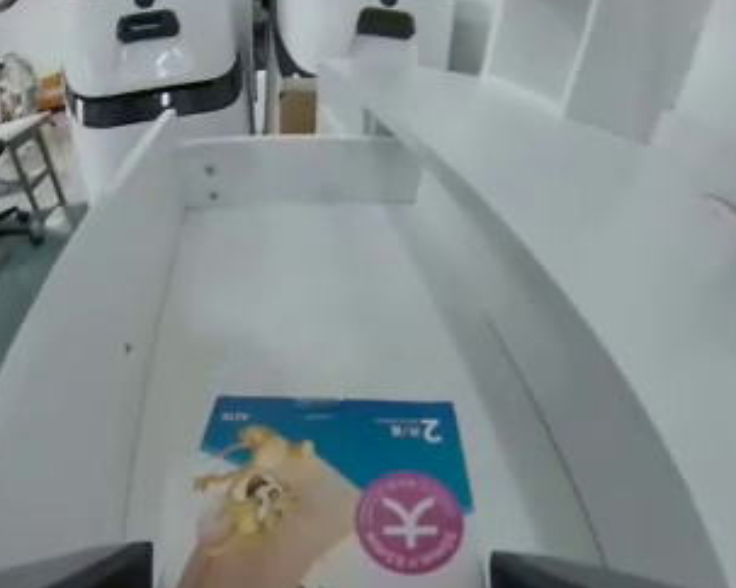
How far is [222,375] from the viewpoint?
0.801 feet

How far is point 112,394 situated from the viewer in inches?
6.90

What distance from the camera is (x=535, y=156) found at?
33.5 centimetres

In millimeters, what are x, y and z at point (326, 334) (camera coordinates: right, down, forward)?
(-33, 31, 288)

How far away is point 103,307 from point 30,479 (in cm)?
11.2

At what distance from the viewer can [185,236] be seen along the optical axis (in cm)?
37.6

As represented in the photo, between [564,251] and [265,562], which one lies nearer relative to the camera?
[265,562]

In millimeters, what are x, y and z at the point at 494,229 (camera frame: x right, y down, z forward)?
(71, -37, 208)

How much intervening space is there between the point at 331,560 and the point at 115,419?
170 millimetres

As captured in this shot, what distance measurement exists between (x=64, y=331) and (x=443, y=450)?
169 millimetres

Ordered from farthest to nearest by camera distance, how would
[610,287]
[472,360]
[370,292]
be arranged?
[370,292] → [472,360] → [610,287]

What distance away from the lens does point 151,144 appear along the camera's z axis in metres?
0.293

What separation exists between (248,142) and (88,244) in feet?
0.876

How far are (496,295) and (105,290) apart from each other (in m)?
0.294

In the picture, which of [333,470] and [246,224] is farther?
[246,224]

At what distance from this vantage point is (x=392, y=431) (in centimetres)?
10.0

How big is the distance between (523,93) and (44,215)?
2384 mm

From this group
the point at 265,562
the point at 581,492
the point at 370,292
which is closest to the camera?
the point at 265,562

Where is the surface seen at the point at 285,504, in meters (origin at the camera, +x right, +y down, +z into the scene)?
(-0.021, 0.054, 0.083)

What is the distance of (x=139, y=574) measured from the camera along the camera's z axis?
56 mm

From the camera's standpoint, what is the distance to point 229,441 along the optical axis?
92 mm

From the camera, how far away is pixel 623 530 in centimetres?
15.6

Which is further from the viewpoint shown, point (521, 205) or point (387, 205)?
point (387, 205)
